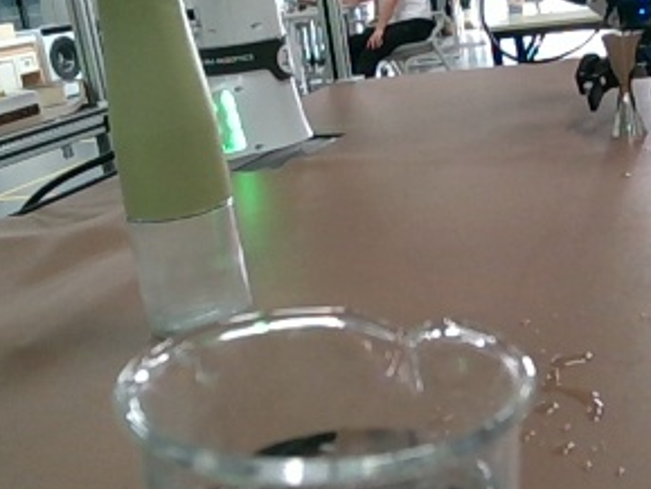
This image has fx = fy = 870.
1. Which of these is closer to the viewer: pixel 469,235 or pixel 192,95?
pixel 192,95
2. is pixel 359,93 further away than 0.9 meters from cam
Yes
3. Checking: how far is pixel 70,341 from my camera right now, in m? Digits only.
0.625
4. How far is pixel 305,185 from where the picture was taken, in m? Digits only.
0.956
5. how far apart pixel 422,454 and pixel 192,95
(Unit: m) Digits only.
0.483
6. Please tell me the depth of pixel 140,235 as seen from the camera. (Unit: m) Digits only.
0.586
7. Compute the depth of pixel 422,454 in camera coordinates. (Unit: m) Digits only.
0.111
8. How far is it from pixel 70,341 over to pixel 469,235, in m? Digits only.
0.306
